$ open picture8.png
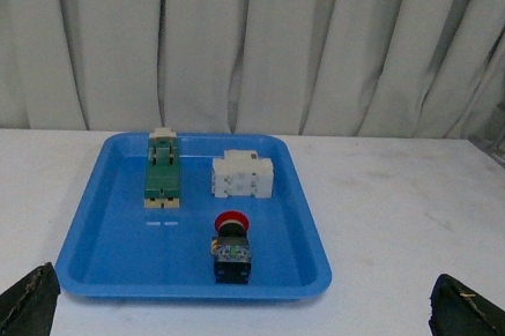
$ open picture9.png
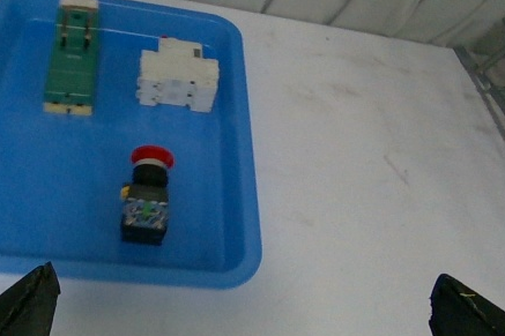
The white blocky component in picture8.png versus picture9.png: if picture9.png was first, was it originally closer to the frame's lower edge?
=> no
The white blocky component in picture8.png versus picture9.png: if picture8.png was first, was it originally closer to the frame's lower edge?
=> yes
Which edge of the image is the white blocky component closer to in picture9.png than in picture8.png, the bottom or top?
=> top
